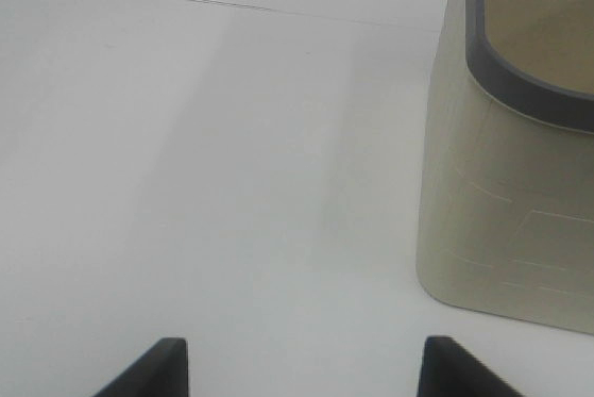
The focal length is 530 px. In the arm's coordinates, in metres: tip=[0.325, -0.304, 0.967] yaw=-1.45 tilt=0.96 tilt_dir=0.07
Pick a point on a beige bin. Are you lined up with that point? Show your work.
Beige bin: pixel (531, 208)
Where the gripper would land if it went straight down: below the picture
Offset right in the picture ~ 0.141 m
Offset up in the picture ~ 0.138 m
Picture right, in the arm's axes = (cos(yaw), sin(yaw)) = (cos(-1.45), sin(-1.45)) = (0.121, -0.993)
Picture up, in the arm's axes = (-sin(yaw), cos(yaw)) = (0.993, 0.121)
Move = offset right * picture right + offset up * picture up = 0.141 * (0.121, -0.993) + 0.138 * (0.993, 0.121) = (0.154, -0.123) m
Goal = tip + move = (0.325, -0.304) + (0.154, -0.123) = (0.479, -0.427) m
Distance to move = sqrt(0.154**2 + (-0.123)**2) = 0.197 m
Lined up (within 0.02 m)? 0.197 >= 0.02, so no
